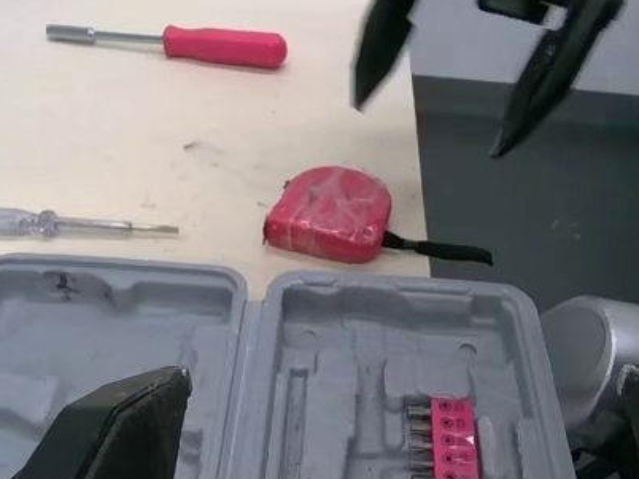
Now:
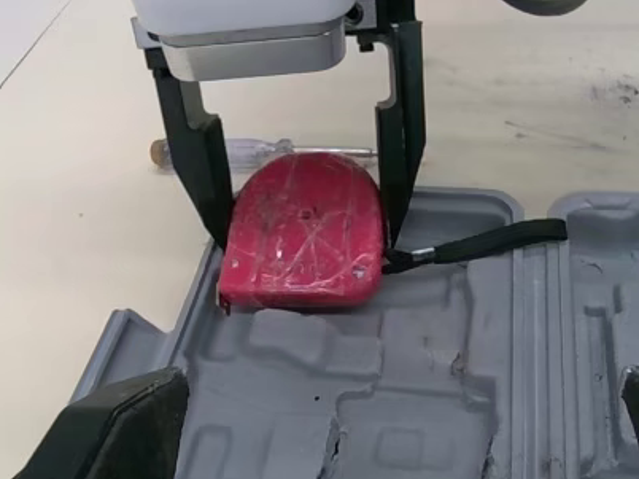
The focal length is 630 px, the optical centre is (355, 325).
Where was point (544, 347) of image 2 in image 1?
[246, 404]
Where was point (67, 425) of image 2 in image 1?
on the gripper
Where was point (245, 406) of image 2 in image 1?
out of view
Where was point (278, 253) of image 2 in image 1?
moved
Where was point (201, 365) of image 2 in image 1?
out of view
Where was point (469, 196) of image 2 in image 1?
[203, 271]
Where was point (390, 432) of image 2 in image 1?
out of view
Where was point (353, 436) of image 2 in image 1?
out of view
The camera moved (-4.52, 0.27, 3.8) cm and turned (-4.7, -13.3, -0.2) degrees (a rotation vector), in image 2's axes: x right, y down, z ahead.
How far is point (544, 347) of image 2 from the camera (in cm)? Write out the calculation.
Same point in image 1: (246, 404)
Lens distortion: small
Corrected for the turn = (246, 404) rotated by (4.7, 13.3, 0.2) degrees = (393, 351)
Shift in x = 393 - 544 = -151 px
Pixels from centre = 393 - 355 = 38 px
Depth = (focal length * move right - pixels from centre * move ahead) / shift = (630 * (-4.52) - 38 * 3.8) / (-151) = (-2847.6 - 144.4) / (-151) = -2992 / (-151) = 19.8 cm
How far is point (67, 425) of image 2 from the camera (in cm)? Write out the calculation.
Same point in image 1: it moves with the camera, so can't triangulate
Depth by eye: about 7.0 cm
